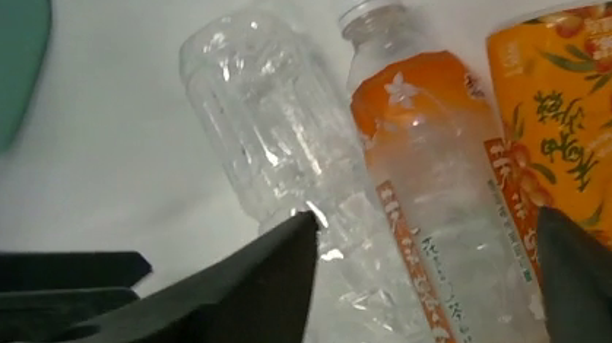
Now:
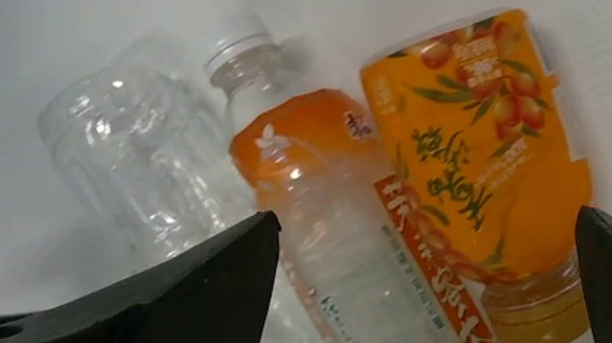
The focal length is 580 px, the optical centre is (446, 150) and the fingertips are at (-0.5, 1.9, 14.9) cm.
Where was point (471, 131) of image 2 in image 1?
[589, 99]
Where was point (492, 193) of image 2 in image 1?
[599, 160]
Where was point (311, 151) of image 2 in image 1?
[435, 101]
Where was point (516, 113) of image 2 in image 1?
out of view
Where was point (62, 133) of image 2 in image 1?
[197, 66]
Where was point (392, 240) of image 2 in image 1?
[494, 194]
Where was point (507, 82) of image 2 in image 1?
out of view
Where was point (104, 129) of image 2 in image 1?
[239, 64]
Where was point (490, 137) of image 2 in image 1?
[605, 108]
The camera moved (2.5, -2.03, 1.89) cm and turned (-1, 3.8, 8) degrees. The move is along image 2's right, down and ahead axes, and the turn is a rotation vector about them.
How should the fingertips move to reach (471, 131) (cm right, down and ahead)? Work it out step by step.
In image 1: (589, 99)
Lens distortion: small
Corrected for the turn = (589, 99) rotated by (1, -3.8, -8) degrees = (540, 73)
Shift in x = 540 - 471 = 69 px
Pixels from centre = 540 - 446 = 94 px
Depth = (focal length * move right - pixels from centre * move ahead) / shift = (580 * 2.5 - 94 * 1.89) / 69 = (1450 - 177.66) / 69 = 1272.34 / 69 = 18.4 cm
Right of the camera = (x - centre x) * depth / focal length = (471 - 446) * 18.4 / 580 = 0.8 cm
Down from the camera = (y - centre y) * depth / focal length = (131 - 150) * 18.4 / 580 = -0.6 cm
Offset = (right, down, depth) - fingertips = (0.8, -0.6, 18.4) - (-0.5, 1.9, 14.9) = (1.3, -2.5, 3.5) cm
Between the fingers? no
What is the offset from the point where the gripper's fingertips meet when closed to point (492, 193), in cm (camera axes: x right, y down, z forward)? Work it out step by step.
In image 1: (599, 160)
Lens distortion: small
Corrected for the turn = (599, 160) rotated by (1, -3.8, -8) degrees = (558, 131)
Shift in x = 558 - 492 = 66 px
Pixels from centre = 558 - 446 = 112 px
Depth = (focal length * move right - pixels from centre * move ahead) / shift = (580 * 2.5 - 112 * 1.89) / 66 = (1450 - 211.68) / 66 = 1238.32 / 66 = 18.8 cm
Right of the camera = (x - centre x) * depth / focal length = (492 - 446) * 18.8 / 580 = 1.5 cm
Down from the camera = (y - centre y) * depth / focal length = (193 - 150) * 18.8 / 580 = 1.4 cm
Offset = (right, down, depth) - fingertips = (1.5, 1.4, 18.8) - (-0.5, 1.9, 14.9) = (2.0, -0.5, 3.9) cm
Between the fingers? no
